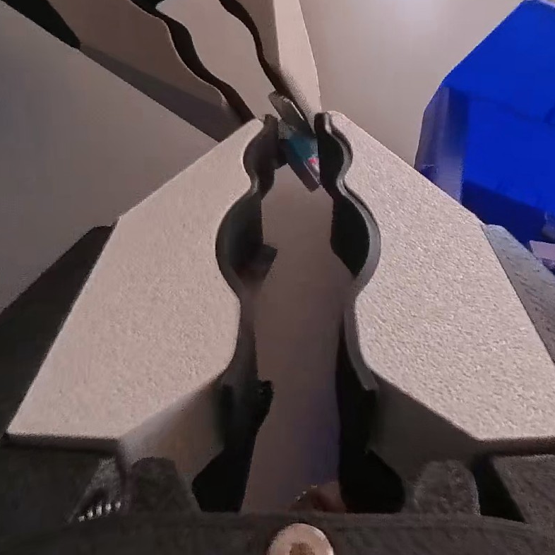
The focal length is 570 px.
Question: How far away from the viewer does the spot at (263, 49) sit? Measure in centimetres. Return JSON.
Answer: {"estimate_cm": 14.5}

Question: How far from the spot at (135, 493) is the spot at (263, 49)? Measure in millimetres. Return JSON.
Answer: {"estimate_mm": 117}

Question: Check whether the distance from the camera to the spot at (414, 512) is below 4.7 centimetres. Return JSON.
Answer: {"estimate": false}

